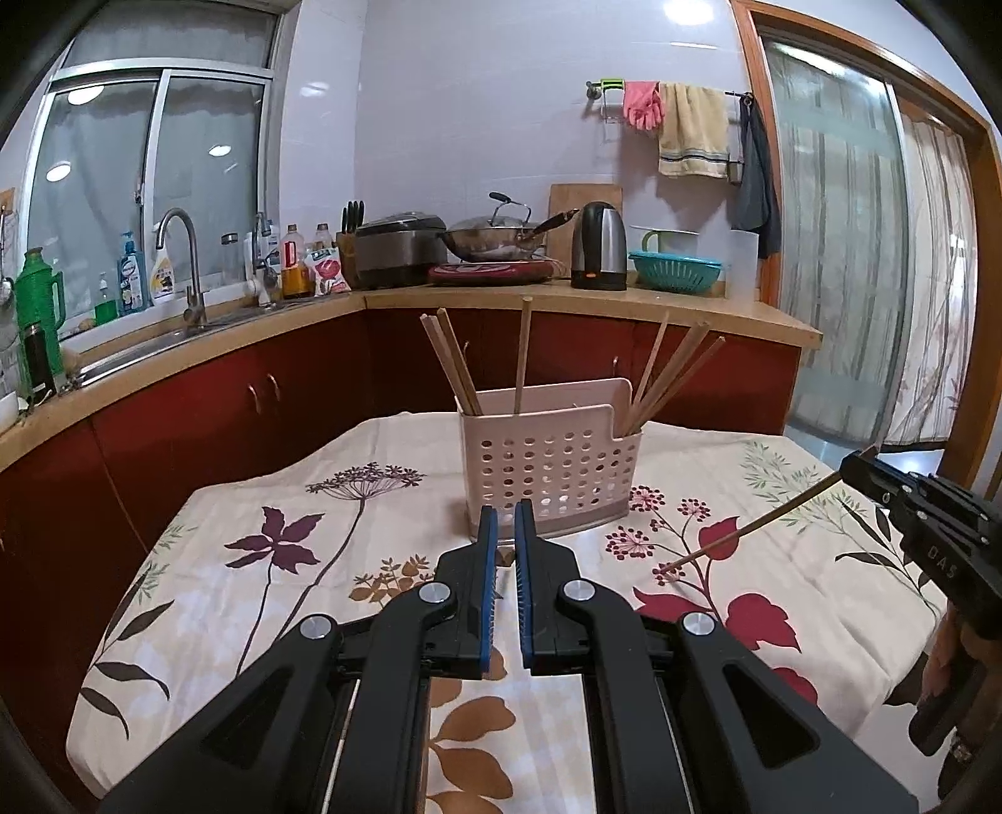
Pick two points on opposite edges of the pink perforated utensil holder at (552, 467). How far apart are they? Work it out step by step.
Real size ≈ 15.6 cm
Opposite edges: (546, 385), (560, 533)
Apparent size = √((560 - 546)² + (533 - 385)²) = 149 px
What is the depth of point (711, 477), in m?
0.473
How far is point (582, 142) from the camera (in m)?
1.063
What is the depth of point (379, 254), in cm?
104.6
